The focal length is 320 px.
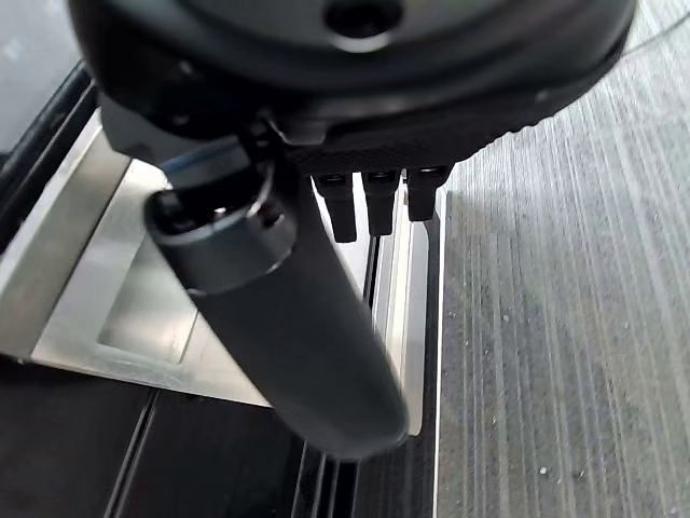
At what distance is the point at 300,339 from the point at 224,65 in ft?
0.191

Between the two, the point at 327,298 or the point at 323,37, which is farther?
the point at 327,298

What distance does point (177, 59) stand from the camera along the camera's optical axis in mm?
46

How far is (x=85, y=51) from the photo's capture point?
4.3 cm

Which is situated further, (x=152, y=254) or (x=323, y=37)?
(x=152, y=254)

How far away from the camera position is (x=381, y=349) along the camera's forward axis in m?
0.101

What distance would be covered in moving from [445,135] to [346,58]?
0.026 metres

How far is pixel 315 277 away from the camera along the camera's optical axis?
7.6 centimetres

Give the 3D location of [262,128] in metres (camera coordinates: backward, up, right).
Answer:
(-0.059, 0.026, -0.015)

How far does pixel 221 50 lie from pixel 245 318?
5.0 cm

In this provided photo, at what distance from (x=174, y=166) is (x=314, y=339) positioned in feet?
0.162

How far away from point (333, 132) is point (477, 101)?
0.083 ft

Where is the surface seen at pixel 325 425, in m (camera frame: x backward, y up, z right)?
(-0.099, -0.047, -0.006)

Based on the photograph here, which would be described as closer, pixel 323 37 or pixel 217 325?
pixel 323 37

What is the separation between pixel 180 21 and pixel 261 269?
0.040 meters

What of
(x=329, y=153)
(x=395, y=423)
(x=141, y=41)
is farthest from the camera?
(x=395, y=423)

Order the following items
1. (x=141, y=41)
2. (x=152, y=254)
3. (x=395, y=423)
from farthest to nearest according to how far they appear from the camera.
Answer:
(x=152, y=254) → (x=395, y=423) → (x=141, y=41)

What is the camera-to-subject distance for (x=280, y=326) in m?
0.077

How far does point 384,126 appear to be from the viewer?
6.0cm

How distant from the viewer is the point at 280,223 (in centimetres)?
6.5

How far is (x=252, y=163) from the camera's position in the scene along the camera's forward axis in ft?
0.199

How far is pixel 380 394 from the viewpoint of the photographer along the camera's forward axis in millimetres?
104

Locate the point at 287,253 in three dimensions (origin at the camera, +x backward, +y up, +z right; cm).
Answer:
(-6.8, 0.4, -1.2)
